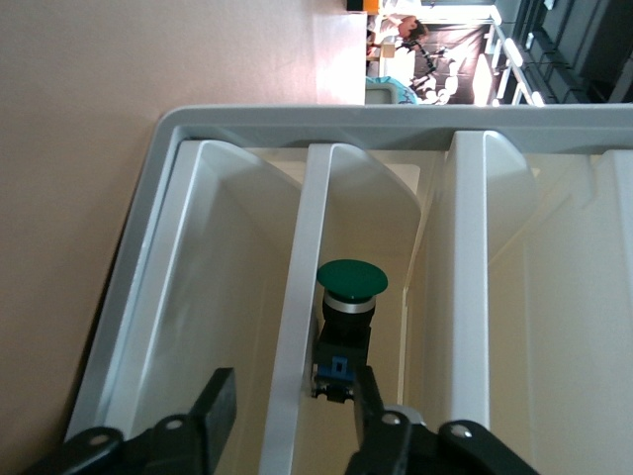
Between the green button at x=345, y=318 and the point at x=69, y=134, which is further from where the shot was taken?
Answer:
the green button at x=345, y=318
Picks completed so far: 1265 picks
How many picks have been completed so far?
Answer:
So far, 1265 picks have been completed.
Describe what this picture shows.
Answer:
A black gripper reaches over a grey-rimmed bin with white dividers, where a green-topped push button with a black body sits in one compartment, with a brightly lit workspace in the background.
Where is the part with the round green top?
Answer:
It is inside one of the white compartments of the divided bin.
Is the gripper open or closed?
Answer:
The gripper is open, with a gap between its two black fingers.
